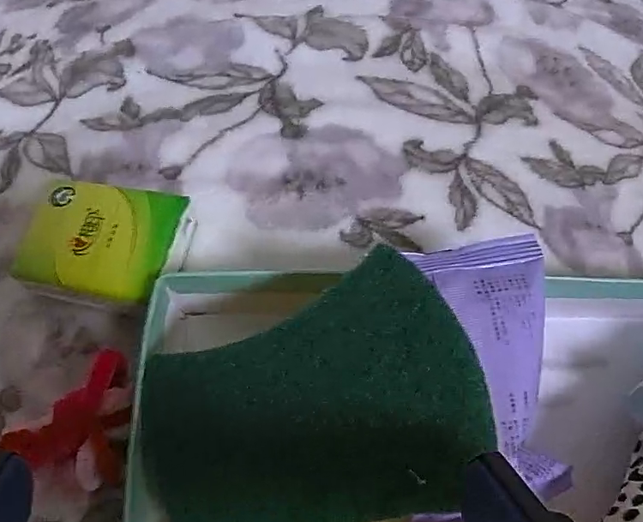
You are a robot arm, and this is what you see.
How far from the camera would you say the tray near (139, 469) is? (Unit: cm) 14.6 cm
How far from the camera would you say pixel (168, 493) is? (Unit: cm) 14.0 cm
How far from the camera would you say pixel (24, 51) is? (Unit: cm) 27.7 cm
How far from the camera would you say pixel (297, 123) is? (Unit: cm) 24.7 cm
How far from the camera would you say pixel (218, 288) is? (Unit: cm) 18.0 cm
How far from the camera would you say pixel (141, 326) is? (Unit: cm) 19.5 cm
distance from the tray near (139, 469) to pixel (141, 326)? (Unit: cm) 6.5 cm
